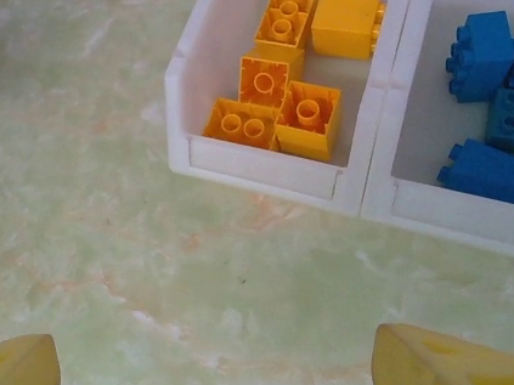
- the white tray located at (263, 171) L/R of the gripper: right
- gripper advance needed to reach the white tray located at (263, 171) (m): 0.18
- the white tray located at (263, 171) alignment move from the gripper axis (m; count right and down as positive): 0.03, 0.05
